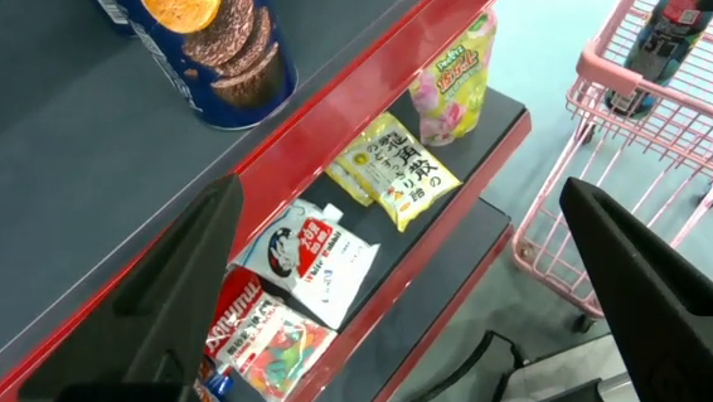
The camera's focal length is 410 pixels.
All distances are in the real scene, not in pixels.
> Judging from the image, how far is the spot at (476, 329) from the spot at (4, 1)?
Around 39.9 inches, point to point.
> From where this photo was taken, how far away is the spot at (437, 321)?
About 37.9 inches from the camera.
> Distance of the spot at (117, 27) from the lens?
Roughly 11.8 inches.
> Which is nearer in depth, the spot at (519, 106) or the spot at (4, 1)?
It's the spot at (4, 1).
